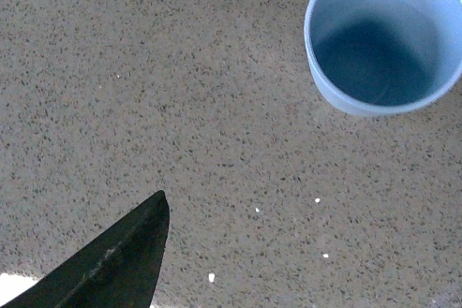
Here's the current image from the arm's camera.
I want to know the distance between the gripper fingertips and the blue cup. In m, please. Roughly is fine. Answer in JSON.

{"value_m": 0.17}

